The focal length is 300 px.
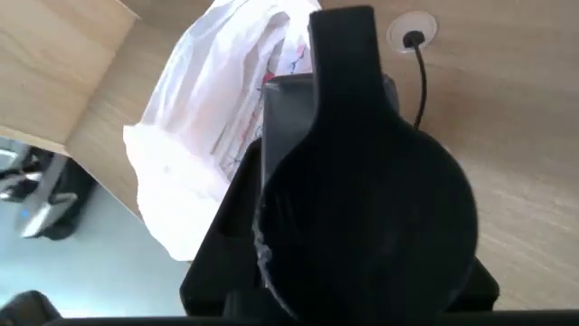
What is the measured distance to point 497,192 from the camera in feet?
0.907

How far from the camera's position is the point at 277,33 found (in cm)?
43.6

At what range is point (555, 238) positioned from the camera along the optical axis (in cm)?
24.9

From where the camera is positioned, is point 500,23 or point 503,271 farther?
point 500,23

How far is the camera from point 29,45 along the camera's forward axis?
0.525 m

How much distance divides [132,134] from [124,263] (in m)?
1.369

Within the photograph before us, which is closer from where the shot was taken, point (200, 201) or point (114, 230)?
point (200, 201)

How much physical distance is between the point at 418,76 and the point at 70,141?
671 mm

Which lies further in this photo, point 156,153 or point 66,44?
point 66,44

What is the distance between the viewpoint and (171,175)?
0.315 meters

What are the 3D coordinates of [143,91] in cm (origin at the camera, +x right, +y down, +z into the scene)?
(-27.5, -13.3, 55.5)

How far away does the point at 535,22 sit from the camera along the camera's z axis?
1.018ft

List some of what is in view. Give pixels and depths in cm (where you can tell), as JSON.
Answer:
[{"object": "shopping bag", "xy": [204, 155], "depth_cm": 37.8}, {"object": "dark box", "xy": [289, 118]}]

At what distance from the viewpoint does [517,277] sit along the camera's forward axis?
0.251m

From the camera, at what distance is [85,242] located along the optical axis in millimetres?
1608

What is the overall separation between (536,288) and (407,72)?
0.245m

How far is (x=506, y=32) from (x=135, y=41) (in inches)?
25.61

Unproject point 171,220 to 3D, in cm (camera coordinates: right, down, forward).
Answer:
(-14.1, 7.0, 35.3)
